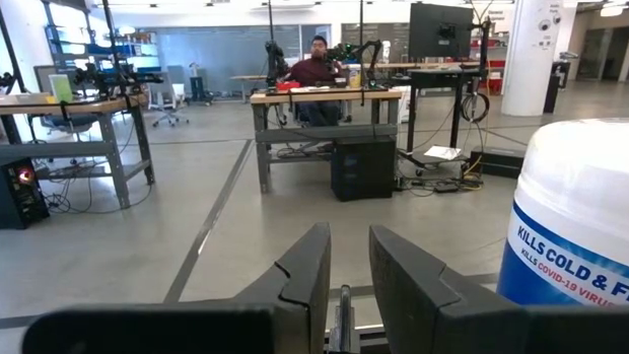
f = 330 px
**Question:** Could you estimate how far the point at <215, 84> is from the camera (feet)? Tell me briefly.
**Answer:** Close to 17.8 feet.

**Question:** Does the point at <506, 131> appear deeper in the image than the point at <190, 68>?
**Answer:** Nope

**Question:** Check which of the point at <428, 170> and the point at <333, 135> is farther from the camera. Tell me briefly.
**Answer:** the point at <428, 170>

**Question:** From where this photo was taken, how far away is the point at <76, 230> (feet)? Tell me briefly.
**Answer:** Around 8.2 feet.

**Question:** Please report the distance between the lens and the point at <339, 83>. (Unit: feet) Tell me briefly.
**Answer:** The point at <339, 83> sits about 7.8 feet away.

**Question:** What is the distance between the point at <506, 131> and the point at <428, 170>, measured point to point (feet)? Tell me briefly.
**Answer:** roughly 4.0 feet

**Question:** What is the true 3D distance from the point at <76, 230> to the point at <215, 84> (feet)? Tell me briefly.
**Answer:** About 11.5 feet, straight-line.

